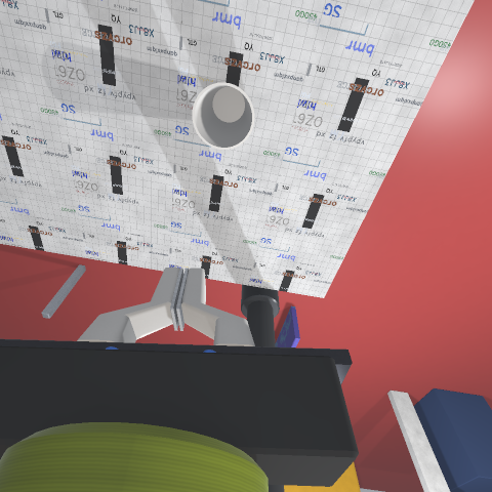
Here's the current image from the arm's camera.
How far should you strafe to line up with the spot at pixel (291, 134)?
Right: 0.106 meters
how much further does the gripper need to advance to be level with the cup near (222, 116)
0.366 meters
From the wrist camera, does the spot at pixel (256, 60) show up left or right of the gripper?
Right
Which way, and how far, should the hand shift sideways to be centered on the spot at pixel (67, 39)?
Left: 0.218 meters
